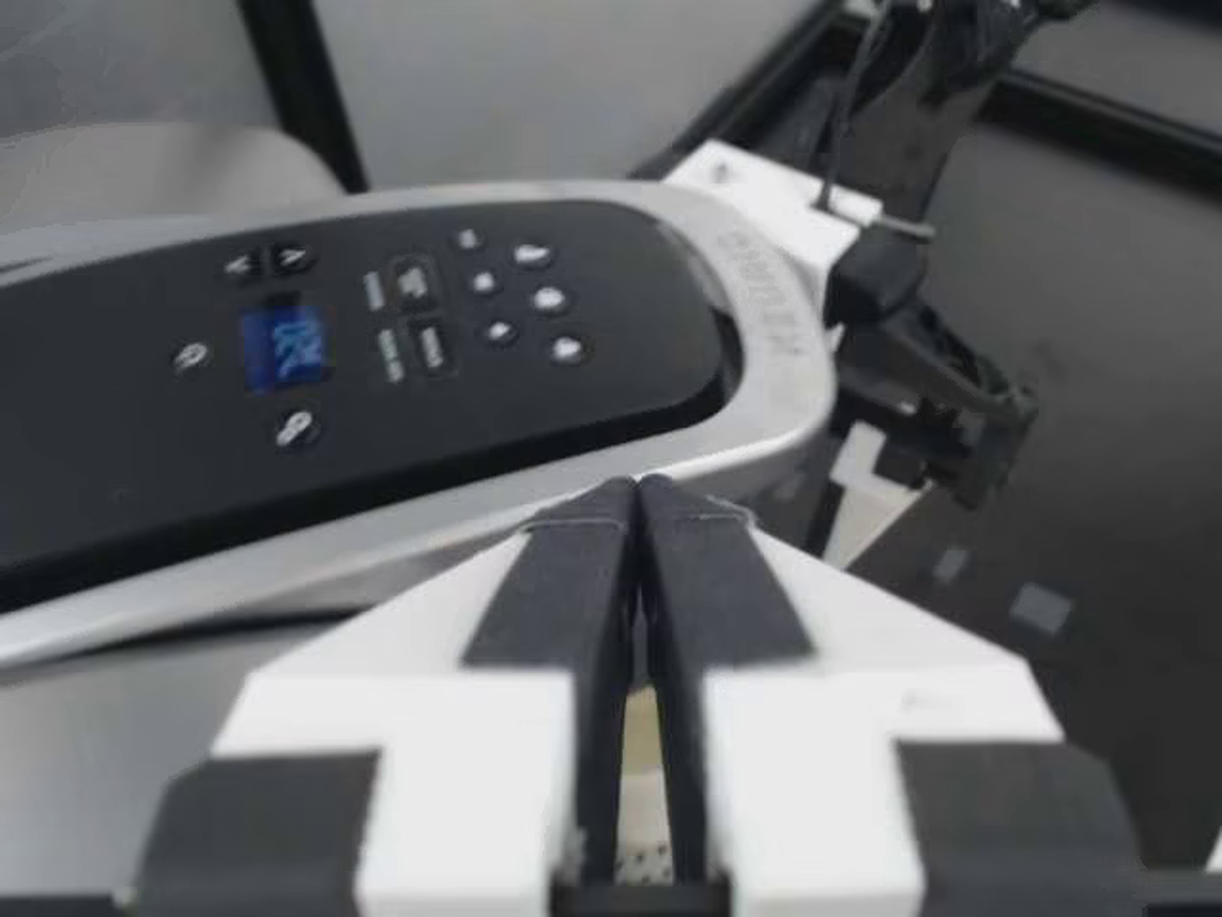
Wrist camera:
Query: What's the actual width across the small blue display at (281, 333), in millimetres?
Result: 17 millimetres.
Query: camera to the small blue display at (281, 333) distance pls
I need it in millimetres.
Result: 264 millimetres.
